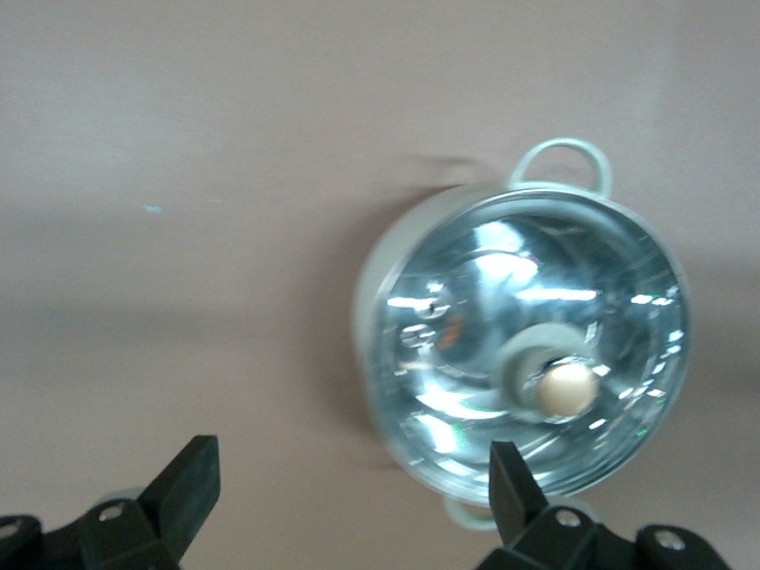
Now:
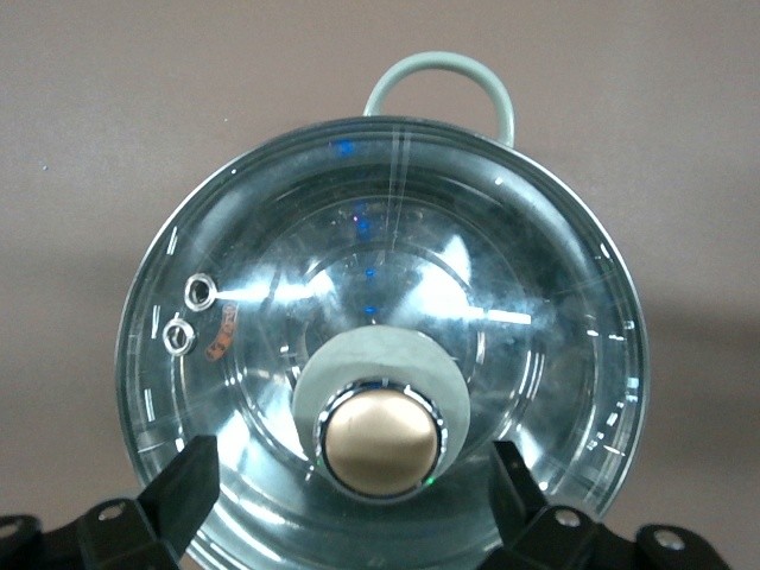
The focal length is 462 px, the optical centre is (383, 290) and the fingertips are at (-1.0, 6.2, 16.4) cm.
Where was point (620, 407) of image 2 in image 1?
[664, 358]
